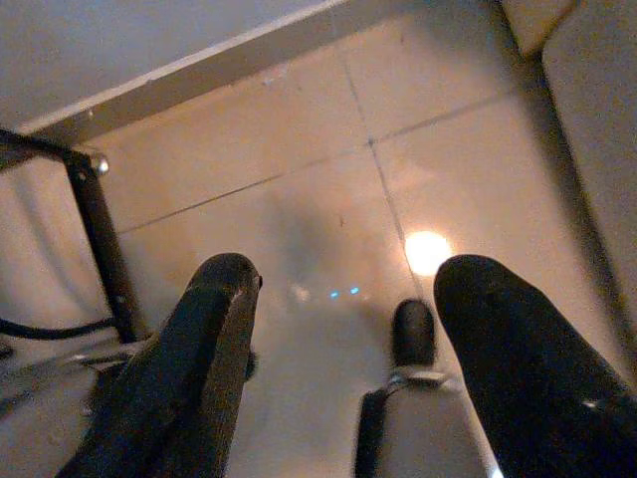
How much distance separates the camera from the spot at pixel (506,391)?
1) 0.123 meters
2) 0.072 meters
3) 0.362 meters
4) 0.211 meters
2) 0.072 meters
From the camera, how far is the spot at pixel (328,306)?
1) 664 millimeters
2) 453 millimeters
1) 664 millimeters
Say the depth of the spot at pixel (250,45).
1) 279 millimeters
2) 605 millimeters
2) 605 millimeters
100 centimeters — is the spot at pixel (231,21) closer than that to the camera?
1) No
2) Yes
2) Yes
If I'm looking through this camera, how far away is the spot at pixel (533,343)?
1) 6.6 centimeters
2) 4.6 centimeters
1) 6.6 centimeters
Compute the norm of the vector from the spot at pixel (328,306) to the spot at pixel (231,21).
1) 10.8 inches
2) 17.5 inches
2) 17.5 inches
